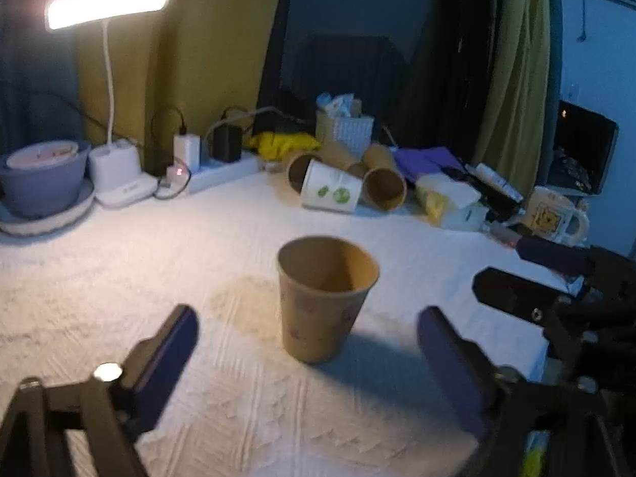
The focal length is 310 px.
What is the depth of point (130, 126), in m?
0.43
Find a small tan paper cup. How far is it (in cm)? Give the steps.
Position in the image: (294, 163)
Opposite edges: (288, 181), (307, 151)
Size in the image = √((307 - 288)² + (181 - 151)²) = 36 px
Physical size ≈ 5.9 cm
Depth = focal length · physical size / size in the image = 310 · 5.9 / 36 = 50.8 cm
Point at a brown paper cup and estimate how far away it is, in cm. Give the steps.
Position in the image: (328, 276)
Opposite edges: (326, 236), (334, 356)
Size in the image = √((334 - 326)² + (356 - 236)²) = 120 px
Physical size ≈ 9.4 cm
Depth = focal length · physical size / size in the image = 310 · 9.4 / 120 = 24.3 cm
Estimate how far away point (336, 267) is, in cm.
24.9
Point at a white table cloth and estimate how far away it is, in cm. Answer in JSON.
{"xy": [356, 441], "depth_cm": 17.0}
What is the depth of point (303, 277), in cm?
24.5
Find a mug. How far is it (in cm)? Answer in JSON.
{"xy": [548, 216], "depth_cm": 43.5}
